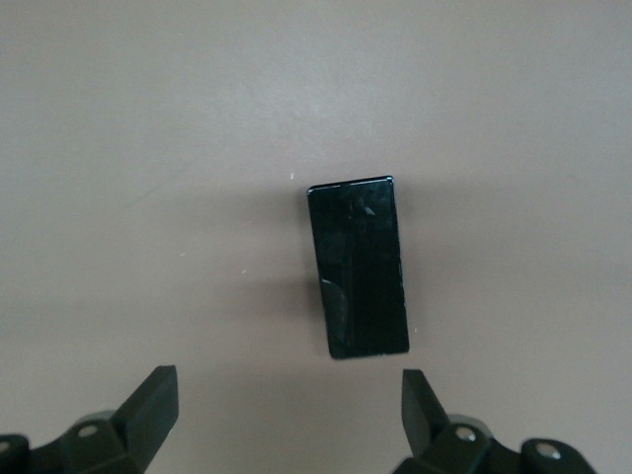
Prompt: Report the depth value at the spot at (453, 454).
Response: 3.8 inches

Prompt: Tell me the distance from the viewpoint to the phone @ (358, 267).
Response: 13.0 inches

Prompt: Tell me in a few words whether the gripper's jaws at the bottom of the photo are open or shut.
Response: Open, spread apart

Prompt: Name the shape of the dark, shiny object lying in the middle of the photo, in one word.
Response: Rectangle

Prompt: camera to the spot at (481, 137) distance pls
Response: 12.3 inches

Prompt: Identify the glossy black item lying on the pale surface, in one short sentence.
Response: It looks like a smartphone.

